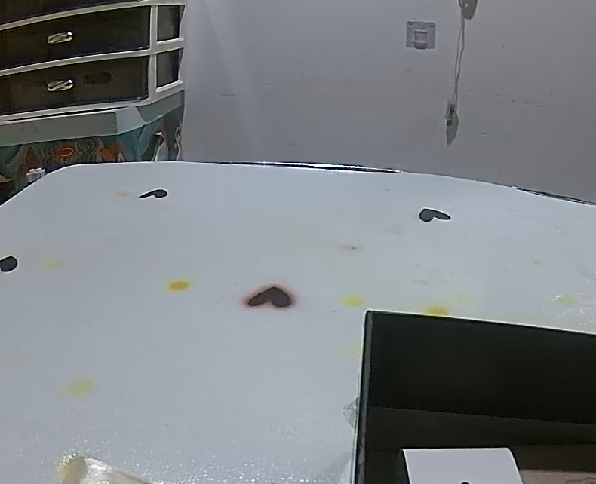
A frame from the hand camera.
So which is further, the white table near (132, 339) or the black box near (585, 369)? The white table is farther.
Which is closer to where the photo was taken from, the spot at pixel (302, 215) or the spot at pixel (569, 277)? The spot at pixel (569, 277) is in front.
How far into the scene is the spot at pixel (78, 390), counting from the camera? About 26.1cm.
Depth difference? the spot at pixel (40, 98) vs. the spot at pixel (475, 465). Roughly 78.0cm farther from the camera.
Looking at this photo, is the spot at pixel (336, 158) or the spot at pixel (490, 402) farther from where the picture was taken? My answer is the spot at pixel (336, 158).
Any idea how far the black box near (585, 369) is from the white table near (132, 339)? Just about 23.1cm.
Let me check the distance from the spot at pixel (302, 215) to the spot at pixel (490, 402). roughly 28.5cm
